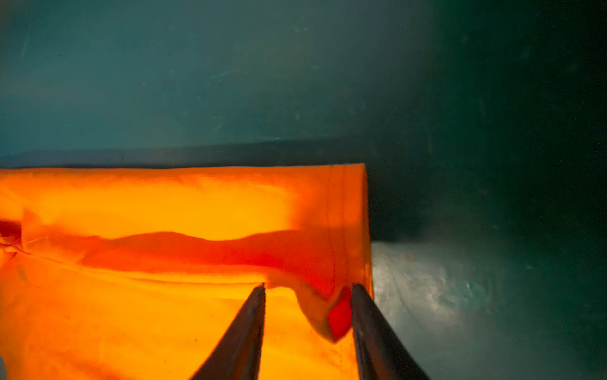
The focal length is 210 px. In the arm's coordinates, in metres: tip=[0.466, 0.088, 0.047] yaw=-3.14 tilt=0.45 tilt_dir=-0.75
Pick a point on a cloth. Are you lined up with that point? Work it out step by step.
Cloth: at (137, 255)
Going straight down, the gripper lands at: (314, 274)
Offset right in the image ~ -0.137 m
Offset up in the image ~ -0.013 m (measured in the arm's xy plane; from this camera angle, the point appears above the landing spot)
Image right, in the arm's axes = (cos(yaw), sin(yaw)) = (cos(-3.14), sin(-3.14)) = (-1.000, -0.002)
Image up, in the arm's axes = (-sin(yaw), cos(yaw)) = (0.002, -1.000)
Move = offset right * image right + offset up * image up = -0.137 * (-1.000, -0.002) + (-0.013) * (0.002, -1.000) = (0.137, 0.013) m
New position = tip + move = (0.466, 0.088) + (0.137, 0.013) = (0.603, 0.101) m
Distance to move = sqrt(0.137**2 + 0.013**2) = 0.138 m
Lined up (within 0.02 m)? 0.138 >= 0.02, so no
